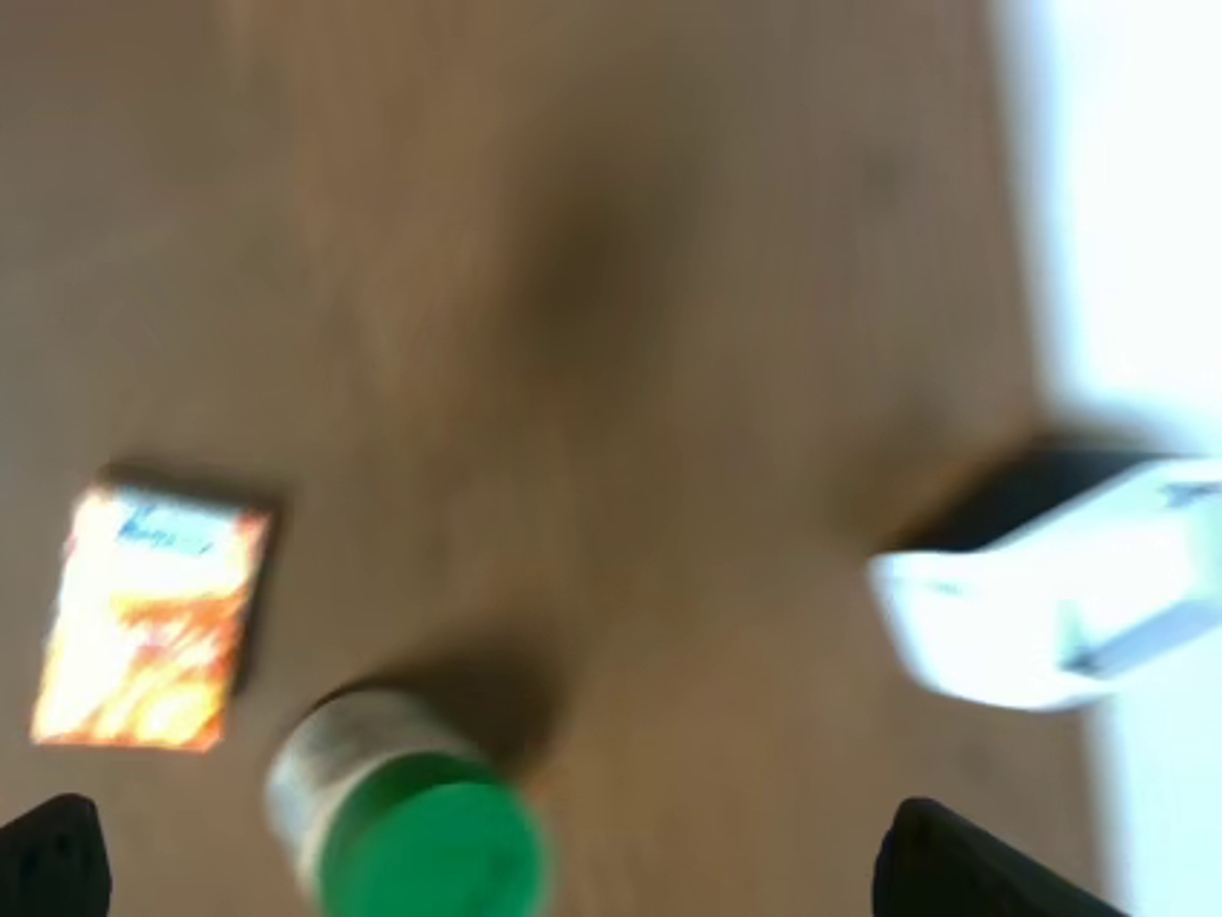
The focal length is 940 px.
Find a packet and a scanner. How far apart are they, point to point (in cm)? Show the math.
Packet: at (154, 612), depth ≈ 29.2 cm
Scanner: at (1073, 586), depth ≈ 39.6 cm
Gap across the image ≈ 35.4 cm
Depth gap = 39.6 - 29.2 = 10.4 cm
Total distance = √(gap across the image² + depth gap²) = √(35.4² + 10.4²) = 36.9 cm
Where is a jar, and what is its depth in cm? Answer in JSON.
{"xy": [407, 852], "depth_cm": 26.5}
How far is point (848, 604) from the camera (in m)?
0.437
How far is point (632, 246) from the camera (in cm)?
35.6
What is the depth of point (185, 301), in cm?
29.2
